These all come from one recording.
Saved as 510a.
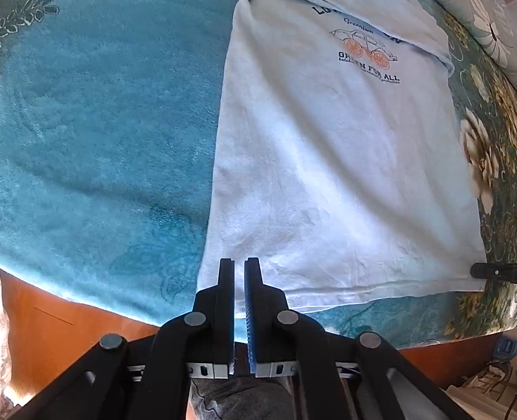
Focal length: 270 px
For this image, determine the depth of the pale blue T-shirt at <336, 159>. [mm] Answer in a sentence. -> Its depth is about 227 mm.
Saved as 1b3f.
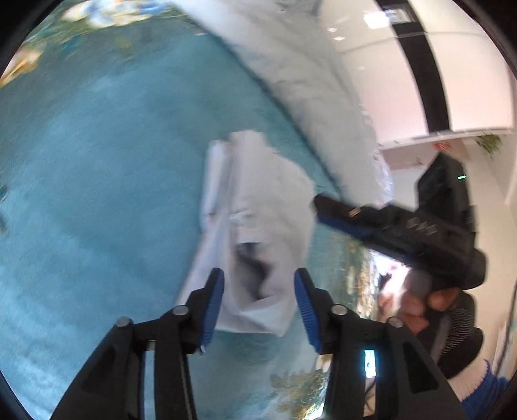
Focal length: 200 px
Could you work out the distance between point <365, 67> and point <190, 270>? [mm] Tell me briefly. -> Best guess: 1719 mm.
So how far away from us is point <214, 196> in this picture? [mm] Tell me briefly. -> Around 230 mm.
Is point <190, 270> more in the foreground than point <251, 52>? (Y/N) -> Y
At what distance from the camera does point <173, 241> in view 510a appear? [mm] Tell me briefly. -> Maybe 185 mm.
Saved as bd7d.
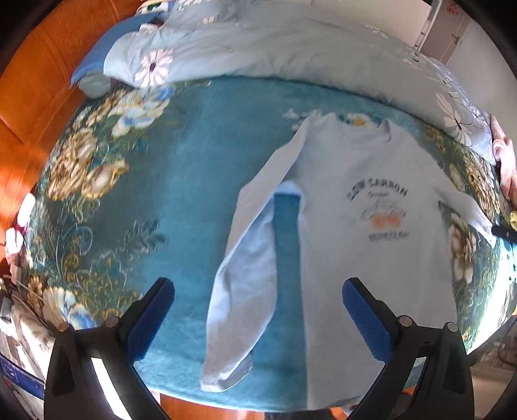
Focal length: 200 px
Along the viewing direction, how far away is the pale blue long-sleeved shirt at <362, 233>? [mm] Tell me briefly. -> 268 mm.
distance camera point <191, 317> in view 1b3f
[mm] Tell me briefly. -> Roughly 76 mm.
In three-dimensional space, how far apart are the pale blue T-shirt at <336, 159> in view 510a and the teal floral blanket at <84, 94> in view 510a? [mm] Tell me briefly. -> Straight line: 226 mm.
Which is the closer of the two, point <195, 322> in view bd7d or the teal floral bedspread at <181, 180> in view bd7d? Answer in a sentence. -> That's point <195, 322> in view bd7d.
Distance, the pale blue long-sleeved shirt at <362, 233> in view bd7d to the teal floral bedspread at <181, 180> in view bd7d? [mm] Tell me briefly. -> Just about 291 mm.
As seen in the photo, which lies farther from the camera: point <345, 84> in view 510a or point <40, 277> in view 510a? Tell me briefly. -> Point <345, 84> in view 510a, I'd say.
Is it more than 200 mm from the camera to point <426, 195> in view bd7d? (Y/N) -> Y
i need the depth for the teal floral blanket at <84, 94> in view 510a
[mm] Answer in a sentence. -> The depth is 172 mm.
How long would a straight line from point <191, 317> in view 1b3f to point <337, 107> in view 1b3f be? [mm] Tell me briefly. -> roughly 699 mm
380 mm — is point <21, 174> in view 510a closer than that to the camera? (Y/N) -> Y
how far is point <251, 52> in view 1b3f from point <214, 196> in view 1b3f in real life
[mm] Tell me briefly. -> Just about 290 mm.
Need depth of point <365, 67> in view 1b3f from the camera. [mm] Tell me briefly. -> Depth: 1000 mm.
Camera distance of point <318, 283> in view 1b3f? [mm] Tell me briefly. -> Estimated at 437 mm.
